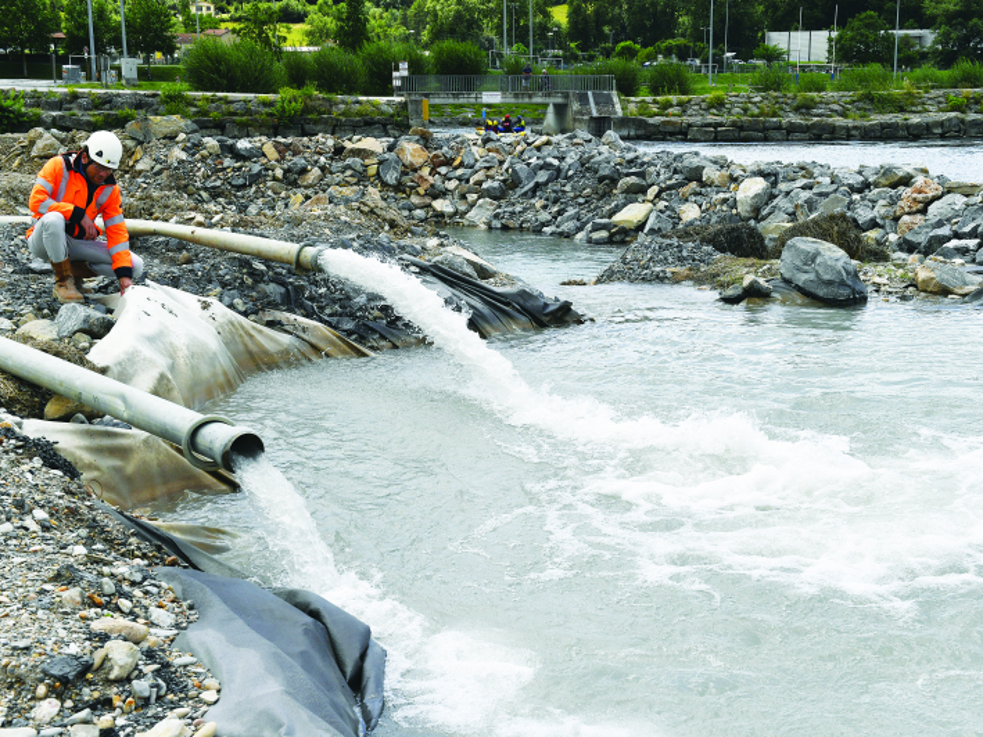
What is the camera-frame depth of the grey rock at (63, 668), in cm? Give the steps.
Edges: (40, 667), (89, 670)
Physical size across the view ≈ 16.9 cm
Size in pixels = √((89 − 40)² + (670 − 667)²) = 49 px
Focal length ≈ 940 px
Distance = focal length × physical size / size in pixels = 940 × 16.9 / 49 = 324.2 cm
